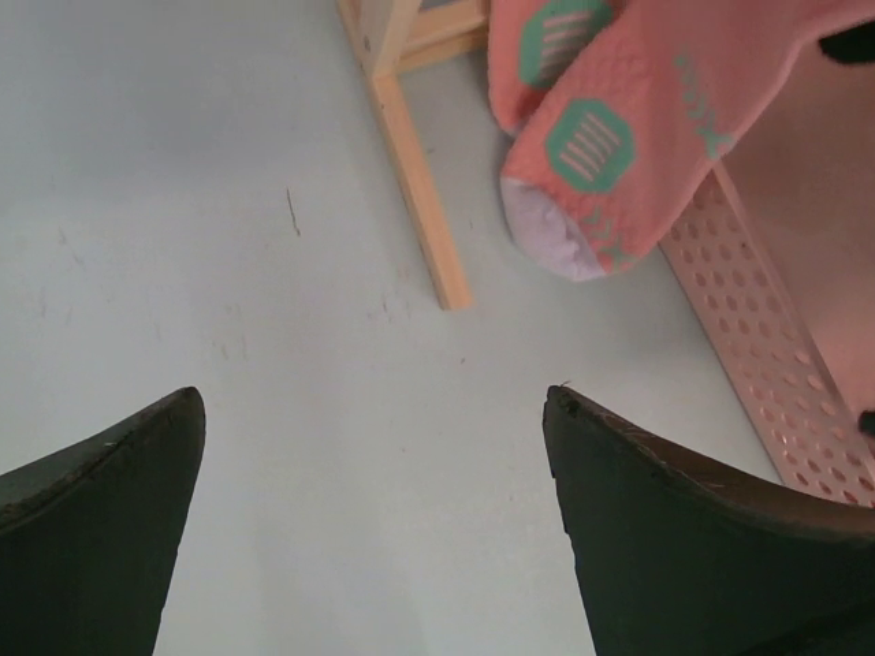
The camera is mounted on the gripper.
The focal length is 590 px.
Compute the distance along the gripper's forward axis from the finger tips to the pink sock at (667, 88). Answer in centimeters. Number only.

15.4

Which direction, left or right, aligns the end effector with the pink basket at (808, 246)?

right

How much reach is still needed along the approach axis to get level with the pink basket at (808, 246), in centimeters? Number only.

18.5

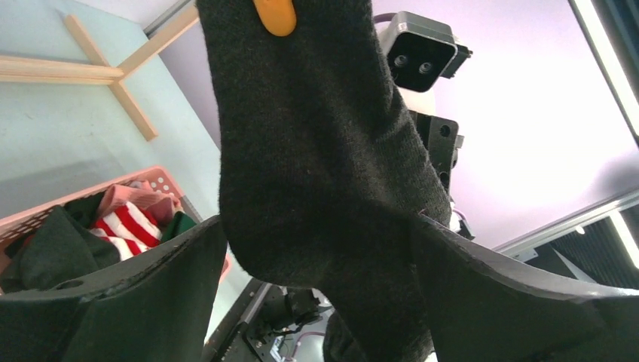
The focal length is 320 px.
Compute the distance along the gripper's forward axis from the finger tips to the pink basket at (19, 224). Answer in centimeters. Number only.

8.8

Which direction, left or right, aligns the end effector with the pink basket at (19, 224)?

left

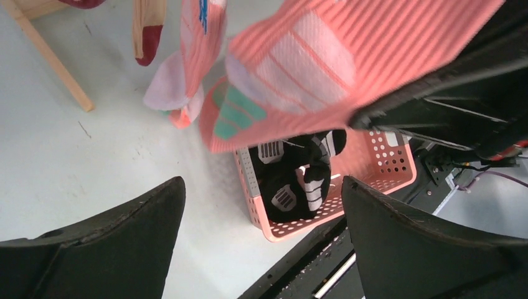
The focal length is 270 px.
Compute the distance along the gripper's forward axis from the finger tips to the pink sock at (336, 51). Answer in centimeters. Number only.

3.5

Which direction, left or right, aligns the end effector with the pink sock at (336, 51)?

right

